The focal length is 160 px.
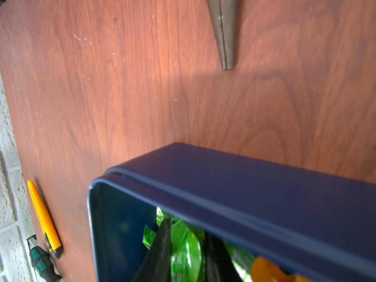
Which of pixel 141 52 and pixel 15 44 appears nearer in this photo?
pixel 141 52

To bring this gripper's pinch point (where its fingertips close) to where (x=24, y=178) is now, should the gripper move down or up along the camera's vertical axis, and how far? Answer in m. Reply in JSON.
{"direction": "down", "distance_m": 0.033}

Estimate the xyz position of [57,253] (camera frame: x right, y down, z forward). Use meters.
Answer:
(-0.250, 0.202, 0.310)

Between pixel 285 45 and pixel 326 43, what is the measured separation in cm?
1.6

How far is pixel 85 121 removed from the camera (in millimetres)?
179

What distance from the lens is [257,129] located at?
87 mm

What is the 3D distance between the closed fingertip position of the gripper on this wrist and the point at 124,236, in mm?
43

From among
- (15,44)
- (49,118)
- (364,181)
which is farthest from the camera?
(15,44)

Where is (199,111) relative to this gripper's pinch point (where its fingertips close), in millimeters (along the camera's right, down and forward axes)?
(5, -68, 7)

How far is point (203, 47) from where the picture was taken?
0.307ft

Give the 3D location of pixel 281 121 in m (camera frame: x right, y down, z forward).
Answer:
(0.048, -0.010, 0.080)

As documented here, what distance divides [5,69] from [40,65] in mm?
164

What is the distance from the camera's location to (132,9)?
0.116 meters

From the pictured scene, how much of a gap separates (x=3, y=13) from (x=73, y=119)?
0.756 feet

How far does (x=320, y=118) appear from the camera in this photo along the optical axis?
0.072 meters

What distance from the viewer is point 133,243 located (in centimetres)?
11.0

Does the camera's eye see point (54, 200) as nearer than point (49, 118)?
No

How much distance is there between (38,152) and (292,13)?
0.385m

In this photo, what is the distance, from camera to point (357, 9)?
60 millimetres

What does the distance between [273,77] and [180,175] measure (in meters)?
0.064

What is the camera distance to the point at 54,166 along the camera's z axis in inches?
10.05

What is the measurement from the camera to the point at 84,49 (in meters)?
0.156

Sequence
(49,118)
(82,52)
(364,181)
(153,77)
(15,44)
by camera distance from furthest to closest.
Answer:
1. (15,44)
2. (49,118)
3. (82,52)
4. (153,77)
5. (364,181)

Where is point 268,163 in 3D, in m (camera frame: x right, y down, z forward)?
(0.043, 0.011, 0.085)

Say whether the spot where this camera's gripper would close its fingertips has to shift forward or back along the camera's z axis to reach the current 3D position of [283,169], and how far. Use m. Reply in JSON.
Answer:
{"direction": "back", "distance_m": 0.018}

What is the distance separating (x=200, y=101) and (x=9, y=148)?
1.855 ft
